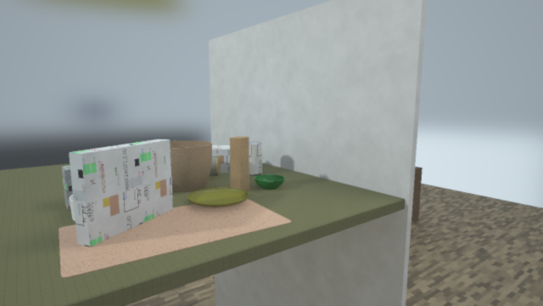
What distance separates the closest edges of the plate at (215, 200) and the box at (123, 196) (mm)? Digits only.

41

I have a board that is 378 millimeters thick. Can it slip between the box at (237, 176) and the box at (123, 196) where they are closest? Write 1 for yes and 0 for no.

0

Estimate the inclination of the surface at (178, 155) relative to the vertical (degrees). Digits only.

1

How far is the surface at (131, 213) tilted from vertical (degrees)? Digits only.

0

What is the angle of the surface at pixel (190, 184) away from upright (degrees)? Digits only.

20

